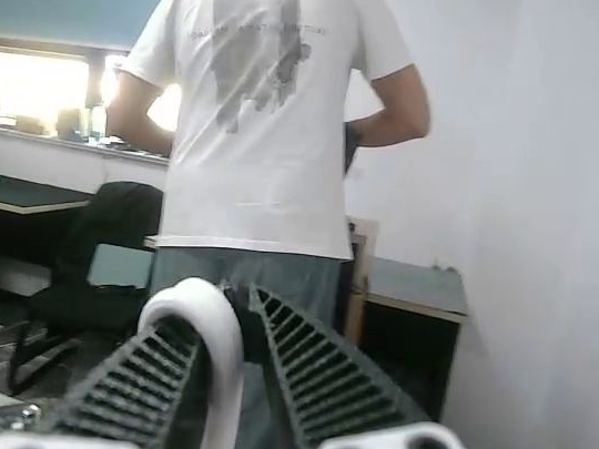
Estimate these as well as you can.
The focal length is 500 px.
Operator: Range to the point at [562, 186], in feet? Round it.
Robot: 5ft
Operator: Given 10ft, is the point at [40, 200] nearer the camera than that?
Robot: Yep
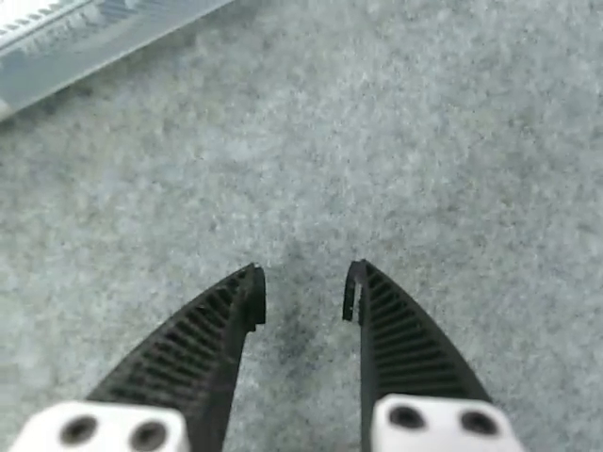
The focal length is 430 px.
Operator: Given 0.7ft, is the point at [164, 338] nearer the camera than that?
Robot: Yep
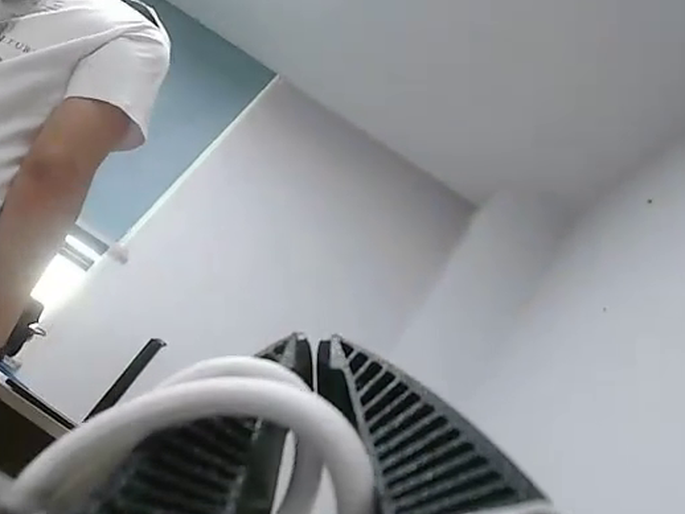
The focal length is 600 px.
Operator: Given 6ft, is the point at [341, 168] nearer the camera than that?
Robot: Nope
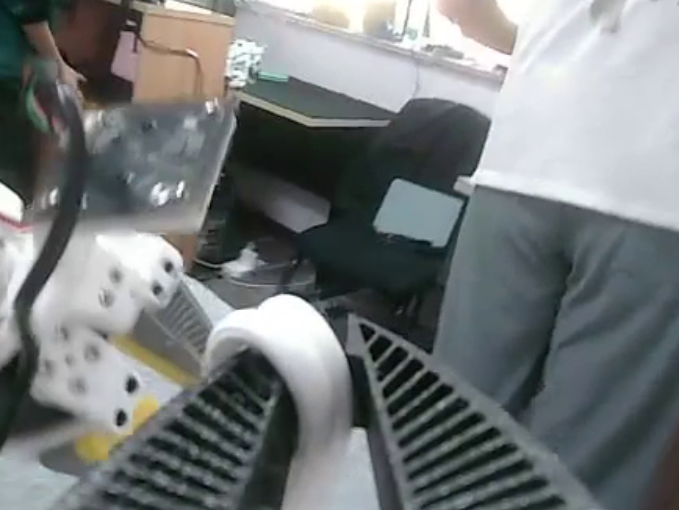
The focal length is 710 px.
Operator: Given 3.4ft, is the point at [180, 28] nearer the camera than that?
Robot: Nope
